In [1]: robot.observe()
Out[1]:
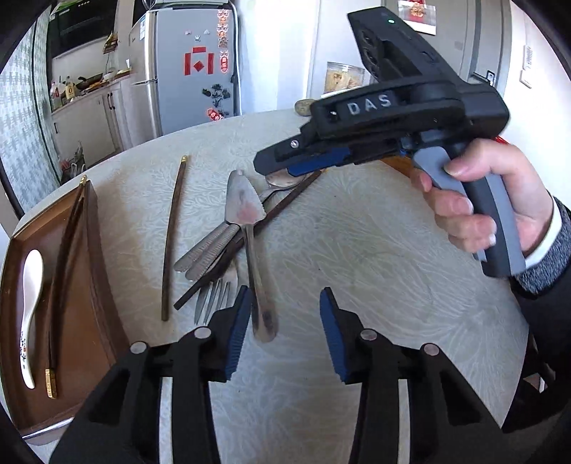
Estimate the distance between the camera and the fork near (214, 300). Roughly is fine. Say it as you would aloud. Fifteen centimetres
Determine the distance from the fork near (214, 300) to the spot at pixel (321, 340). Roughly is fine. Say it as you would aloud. Eight centimetres
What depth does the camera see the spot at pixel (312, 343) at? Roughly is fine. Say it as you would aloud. Thirteen centimetres
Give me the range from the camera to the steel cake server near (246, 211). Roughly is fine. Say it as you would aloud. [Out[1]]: Nineteen centimetres
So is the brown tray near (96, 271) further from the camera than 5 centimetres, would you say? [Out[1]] Yes
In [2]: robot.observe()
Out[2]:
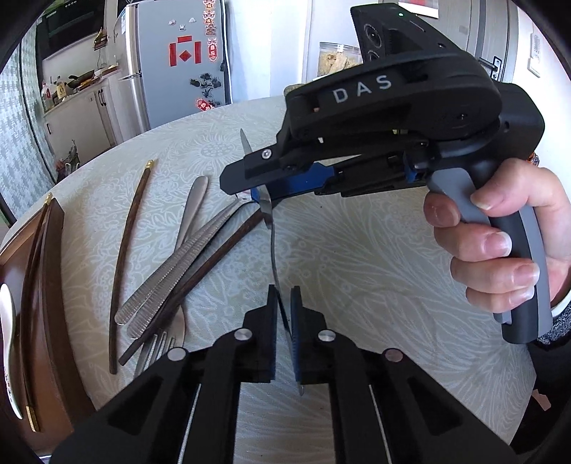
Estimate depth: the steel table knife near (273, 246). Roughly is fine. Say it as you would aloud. Sixteen centimetres
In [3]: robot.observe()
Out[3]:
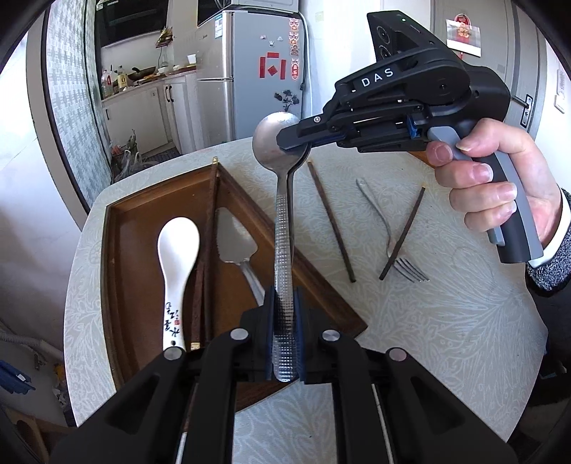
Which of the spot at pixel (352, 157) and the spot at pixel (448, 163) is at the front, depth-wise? The spot at pixel (448, 163)
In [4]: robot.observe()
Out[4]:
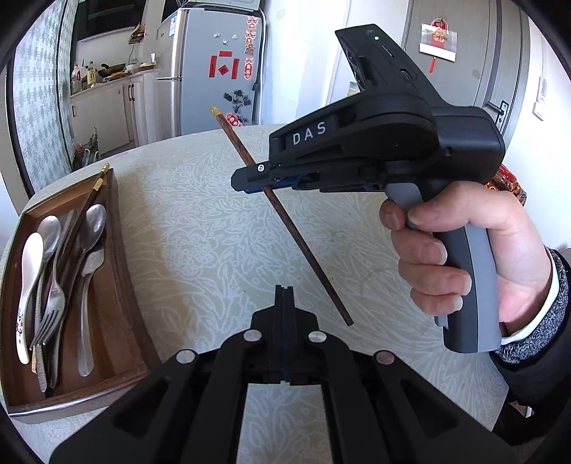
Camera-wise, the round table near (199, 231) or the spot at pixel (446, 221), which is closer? The spot at pixel (446, 221)
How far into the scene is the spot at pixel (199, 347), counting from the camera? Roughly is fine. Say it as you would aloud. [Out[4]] Thirteen centimetres
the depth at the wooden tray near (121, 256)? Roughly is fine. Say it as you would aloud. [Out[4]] Fifteen centimetres
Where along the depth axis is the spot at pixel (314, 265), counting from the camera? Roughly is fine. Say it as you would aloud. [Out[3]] Twenty-one centimetres
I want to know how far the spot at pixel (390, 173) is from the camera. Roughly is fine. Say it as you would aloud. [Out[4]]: Ten centimetres
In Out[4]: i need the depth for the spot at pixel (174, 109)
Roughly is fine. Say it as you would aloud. Sixty-eight centimetres
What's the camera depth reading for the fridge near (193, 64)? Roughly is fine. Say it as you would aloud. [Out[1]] Sixty-one centimetres
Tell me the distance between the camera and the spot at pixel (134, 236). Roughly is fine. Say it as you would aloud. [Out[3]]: Twenty-one centimetres
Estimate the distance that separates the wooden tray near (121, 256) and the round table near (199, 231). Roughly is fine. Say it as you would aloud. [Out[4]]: Eight centimetres
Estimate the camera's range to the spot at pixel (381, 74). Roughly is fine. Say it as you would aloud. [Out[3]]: Nine centimetres
